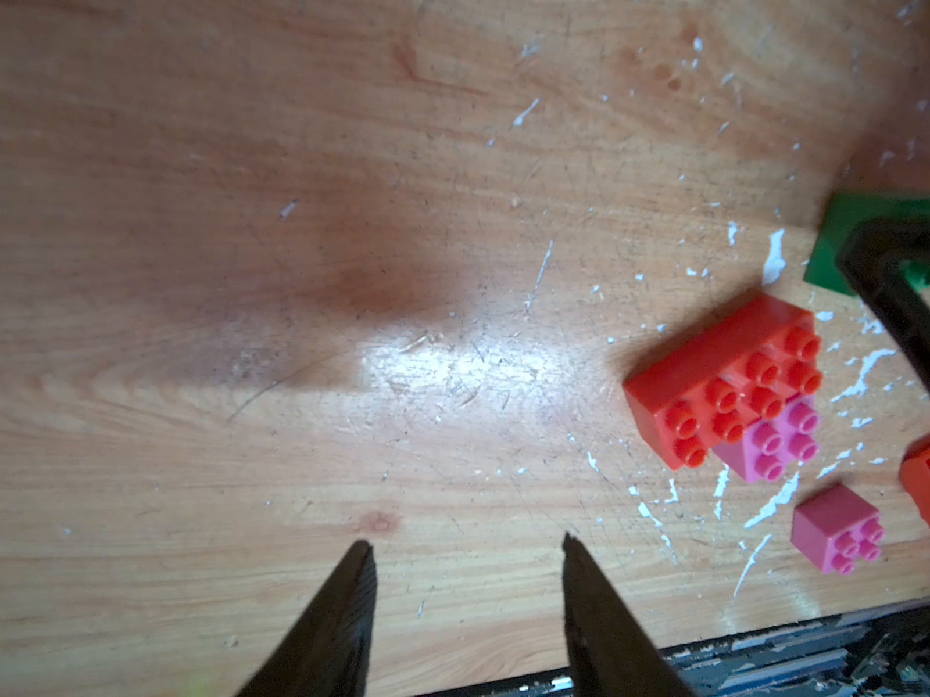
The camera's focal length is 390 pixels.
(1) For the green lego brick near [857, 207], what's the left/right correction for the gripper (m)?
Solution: Right 0.136 metres
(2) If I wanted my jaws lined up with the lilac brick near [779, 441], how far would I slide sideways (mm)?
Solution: Right 121 millimetres
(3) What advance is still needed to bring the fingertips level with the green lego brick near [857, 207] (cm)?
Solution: 7.7 centimetres
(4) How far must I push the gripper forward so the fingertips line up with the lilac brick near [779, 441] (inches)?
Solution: 2.1 inches
